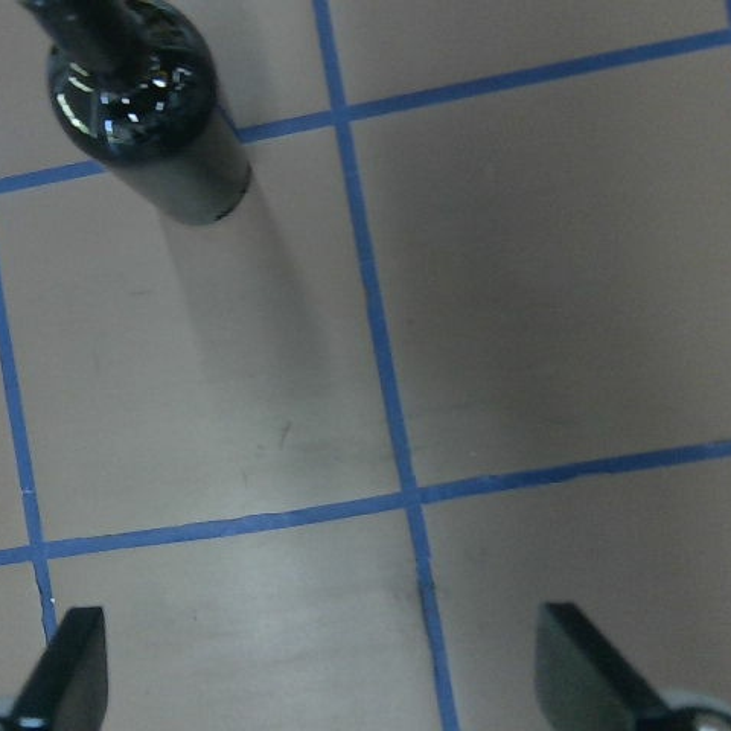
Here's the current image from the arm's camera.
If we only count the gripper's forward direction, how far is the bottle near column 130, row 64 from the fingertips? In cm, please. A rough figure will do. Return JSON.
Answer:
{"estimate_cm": 11}
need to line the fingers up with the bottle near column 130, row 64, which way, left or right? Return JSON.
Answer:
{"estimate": "left"}
